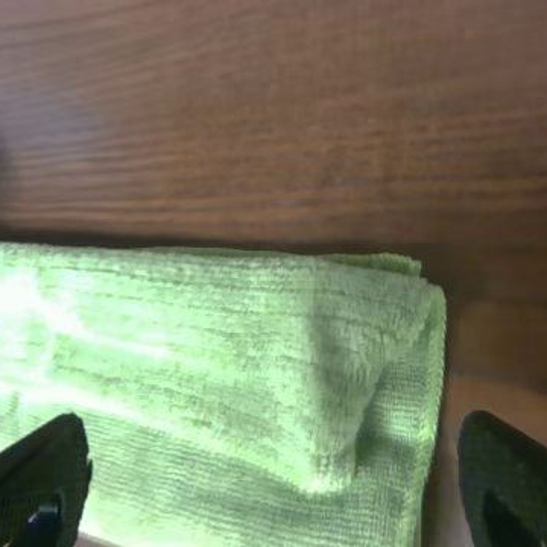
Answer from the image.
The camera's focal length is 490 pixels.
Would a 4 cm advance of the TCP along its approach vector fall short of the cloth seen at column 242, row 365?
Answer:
yes
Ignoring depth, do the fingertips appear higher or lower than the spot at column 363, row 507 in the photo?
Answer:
The fingertips are higher in the photo.
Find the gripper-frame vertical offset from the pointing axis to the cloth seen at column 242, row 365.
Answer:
The gripper's vertical error to the cloth seen at column 242, row 365, expressed in its own frame, is 2.6 cm down.
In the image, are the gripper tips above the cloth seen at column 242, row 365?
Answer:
No.
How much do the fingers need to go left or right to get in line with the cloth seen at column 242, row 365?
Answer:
The arm's lateral step to align the jaws with the cloth seen at column 242, row 365 is 0.8 cm left.
